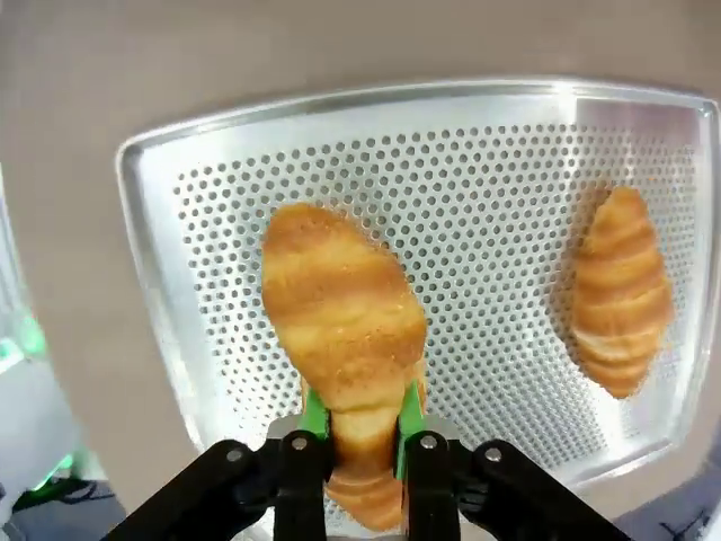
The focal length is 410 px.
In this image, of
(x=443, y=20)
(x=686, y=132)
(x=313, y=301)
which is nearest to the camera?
(x=313, y=301)

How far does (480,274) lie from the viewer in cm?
23.2

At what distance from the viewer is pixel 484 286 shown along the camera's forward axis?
234 mm

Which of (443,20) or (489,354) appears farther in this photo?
(489,354)

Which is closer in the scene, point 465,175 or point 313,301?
point 313,301

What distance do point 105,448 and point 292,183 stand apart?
0.250m

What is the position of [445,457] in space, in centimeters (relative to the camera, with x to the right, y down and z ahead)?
(2.0, 4.3, 9.1)

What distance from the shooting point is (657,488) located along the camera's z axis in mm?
316

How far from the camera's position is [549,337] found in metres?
0.247

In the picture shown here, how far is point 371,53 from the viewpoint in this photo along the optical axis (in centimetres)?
19.4

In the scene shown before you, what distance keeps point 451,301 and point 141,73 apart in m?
0.224

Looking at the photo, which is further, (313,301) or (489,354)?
(489,354)

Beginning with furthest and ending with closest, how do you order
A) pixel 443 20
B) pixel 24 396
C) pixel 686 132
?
pixel 24 396
pixel 686 132
pixel 443 20

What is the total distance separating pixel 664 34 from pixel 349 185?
252 millimetres

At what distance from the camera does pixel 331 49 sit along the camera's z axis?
7.55 inches

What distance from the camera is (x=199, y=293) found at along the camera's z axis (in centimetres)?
22.5

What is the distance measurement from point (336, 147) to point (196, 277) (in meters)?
0.107

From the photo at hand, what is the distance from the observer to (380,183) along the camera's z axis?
0.708ft

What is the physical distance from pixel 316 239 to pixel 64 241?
20.0 cm

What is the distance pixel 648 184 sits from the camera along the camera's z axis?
22.2 cm

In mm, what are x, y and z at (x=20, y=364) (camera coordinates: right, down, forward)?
(-385, 98, 338)

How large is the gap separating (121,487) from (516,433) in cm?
31.9

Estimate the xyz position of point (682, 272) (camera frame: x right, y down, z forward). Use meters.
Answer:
(0.242, -0.004, 0.242)
